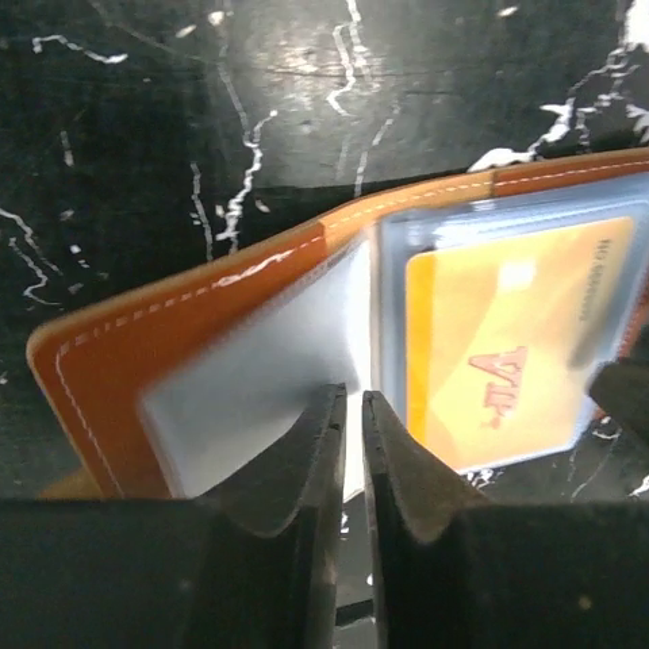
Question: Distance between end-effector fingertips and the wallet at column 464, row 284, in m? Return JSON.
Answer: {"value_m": 0.041}

